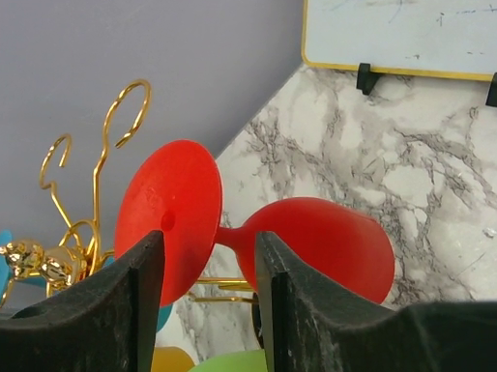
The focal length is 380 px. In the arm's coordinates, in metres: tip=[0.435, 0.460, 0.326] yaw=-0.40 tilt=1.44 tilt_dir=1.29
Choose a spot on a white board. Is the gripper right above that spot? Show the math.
White board: at (436, 16)
Spot straight below the gripper: (209, 236)
Offset right in the picture ~ 0.096 m
Offset up in the picture ~ 0.283 m
Picture right, in the arm's axes = (cos(yaw), sin(yaw)) = (cos(-0.40), sin(-0.40)) = (0.921, -0.389)
Picture up, in the arm's axes = (-sin(yaw), cos(yaw)) = (0.389, 0.921)
Move = offset right * picture right + offset up * picture up = 0.096 * (0.921, -0.389) + 0.283 * (0.389, 0.921) = (0.199, 0.223) m
Goal = tip + move = (0.435, 0.460) + (0.199, 0.223) = (0.634, 0.683) m
Length of the move = sqrt(0.199**2 + 0.223**2) = 0.299 m
Lined up (within 0.02 m)? 0.299 >= 0.02, so no
